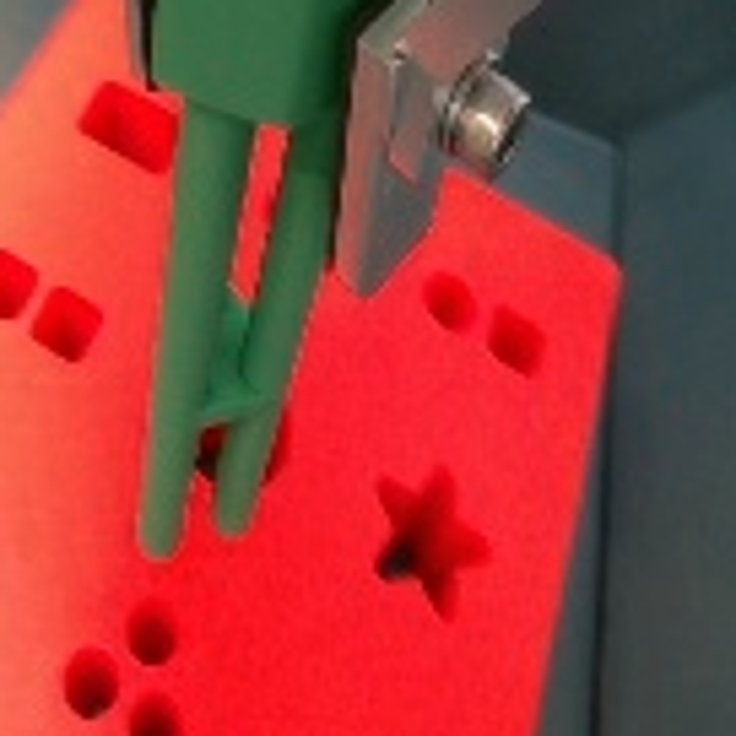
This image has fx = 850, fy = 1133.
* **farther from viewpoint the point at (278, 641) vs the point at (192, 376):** the point at (278, 641)
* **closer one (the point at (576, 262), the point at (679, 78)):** the point at (576, 262)
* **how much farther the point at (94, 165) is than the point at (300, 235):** 14.6 cm
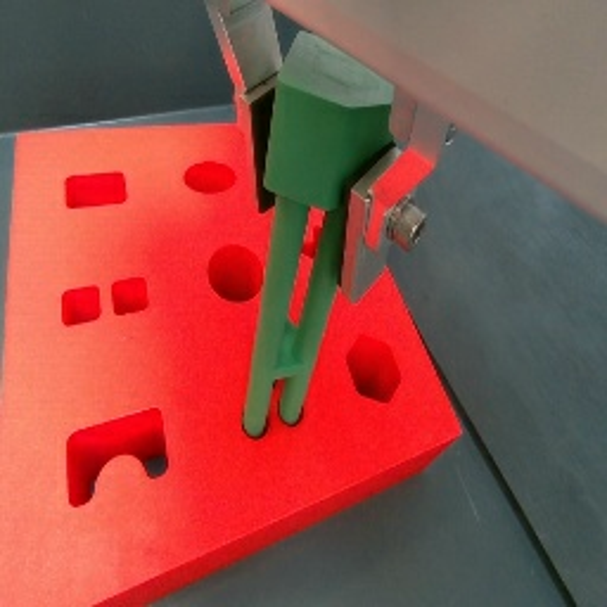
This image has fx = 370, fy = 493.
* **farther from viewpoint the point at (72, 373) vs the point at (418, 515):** the point at (418, 515)
